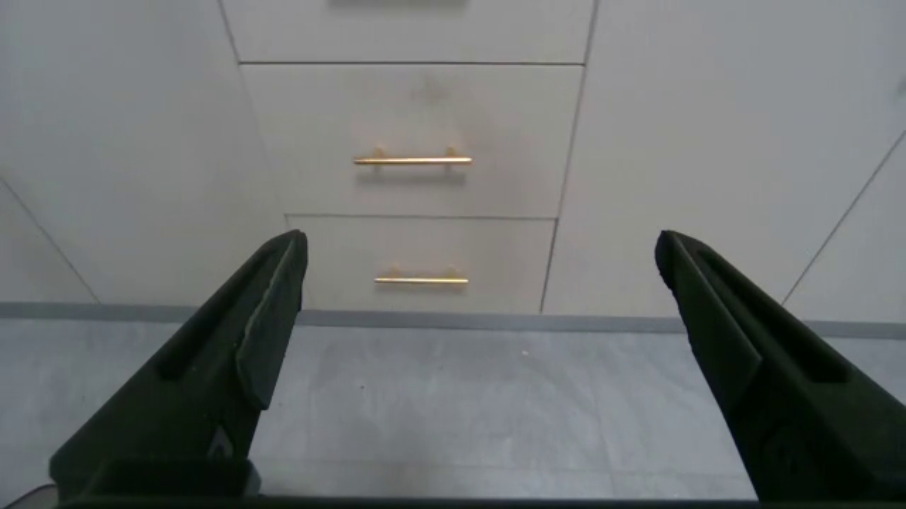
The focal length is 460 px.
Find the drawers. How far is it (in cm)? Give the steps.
Pixel: (412, 142)
Edge pixels: (266, 142), (566, 142)
Span in pixels = 566 - 266 = 300 px
True span: about 40.1 cm
Depth = focal length * true span / span in pixels = 460 * 40.1 / 300 = 61.5 cm
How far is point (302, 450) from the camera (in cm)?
70.4
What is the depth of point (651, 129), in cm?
59.4
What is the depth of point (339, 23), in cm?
51.1
